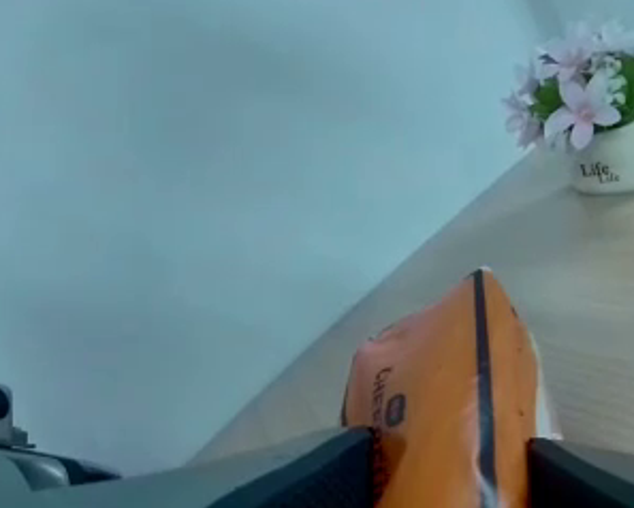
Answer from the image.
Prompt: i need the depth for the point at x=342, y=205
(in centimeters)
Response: 49.1cm

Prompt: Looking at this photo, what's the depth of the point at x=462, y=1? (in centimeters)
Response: 55.4cm

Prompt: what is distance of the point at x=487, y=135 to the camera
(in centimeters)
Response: 57.3cm

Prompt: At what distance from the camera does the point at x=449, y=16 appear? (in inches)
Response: 21.4in

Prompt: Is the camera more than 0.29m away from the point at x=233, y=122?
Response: yes

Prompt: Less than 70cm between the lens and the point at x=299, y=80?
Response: yes

